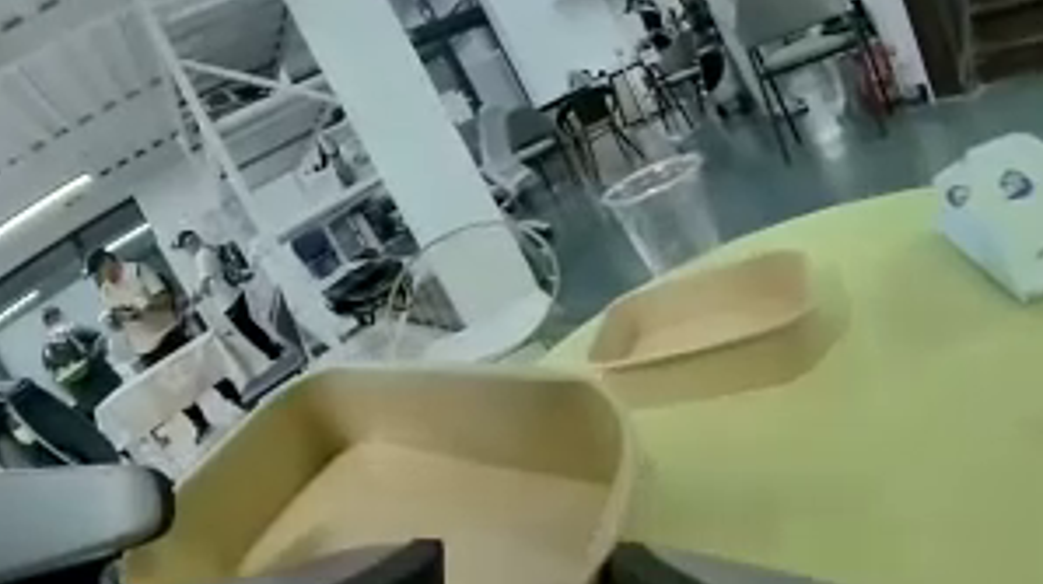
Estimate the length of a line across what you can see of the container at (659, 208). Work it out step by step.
Actual size ≈ 7.6 cm
Edge pixels: (627, 235), (705, 196)
Apparent size = √((705 − 627)² + (235 − 196)²) = 87 px
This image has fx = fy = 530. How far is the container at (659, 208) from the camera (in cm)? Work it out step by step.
Distance = focal length × actual size / apparent size = 530 × 7.6 / 87 = 46.3 cm
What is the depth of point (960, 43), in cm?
178.9
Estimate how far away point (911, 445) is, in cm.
22.2
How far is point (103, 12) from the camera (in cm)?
234.4
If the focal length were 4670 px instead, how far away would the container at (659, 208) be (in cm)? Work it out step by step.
Distance = focal length × actual size / apparent size = 4670 × 7.6 / 87 = 408.0 cm
